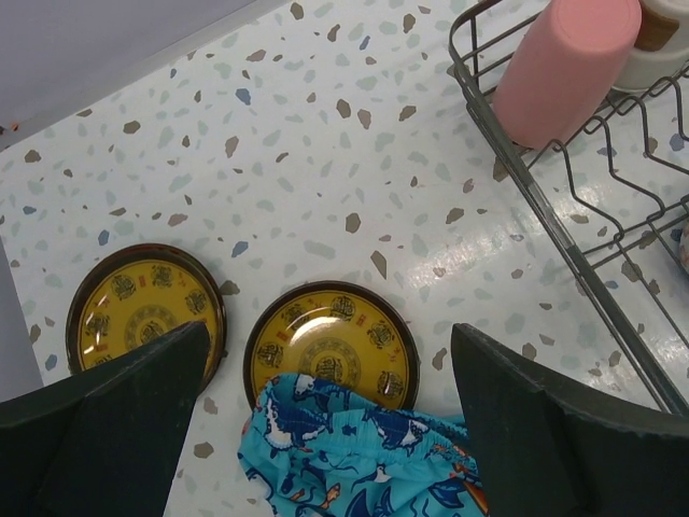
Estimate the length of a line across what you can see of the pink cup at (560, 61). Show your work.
Real size: about 6.4 cm
Opposite edges: (523, 38), (607, 90)
Size in pixels = sqrt((607 - 523)^2 + (90 - 38)^2) = 99 px
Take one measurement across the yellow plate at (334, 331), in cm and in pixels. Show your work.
Real size: about 14.5 cm
Opposite edges: (248, 342), (415, 346)
Size in pixels = sqrt((415 - 248)^2 + (346 - 342)^2) = 167 px
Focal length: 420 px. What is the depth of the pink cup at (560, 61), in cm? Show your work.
Depth = focal length * real size / size in pixels = 420 * 6.4 / 99 = 27.2 cm
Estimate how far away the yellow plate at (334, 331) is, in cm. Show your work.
Depth = focal length * real size / size in pixels = 420 * 14.5 / 167 = 36.5 cm
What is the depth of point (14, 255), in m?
0.431
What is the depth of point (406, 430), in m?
0.308
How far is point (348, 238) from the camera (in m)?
0.385
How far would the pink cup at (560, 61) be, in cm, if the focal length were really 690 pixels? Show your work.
Depth = focal length * real size / size in pixels = 690 * 6.4 / 99 = 44.6 cm
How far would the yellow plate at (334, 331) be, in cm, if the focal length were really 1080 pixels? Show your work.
Depth = focal length * real size / size in pixels = 1080 * 14.5 / 167 = 93.8 cm
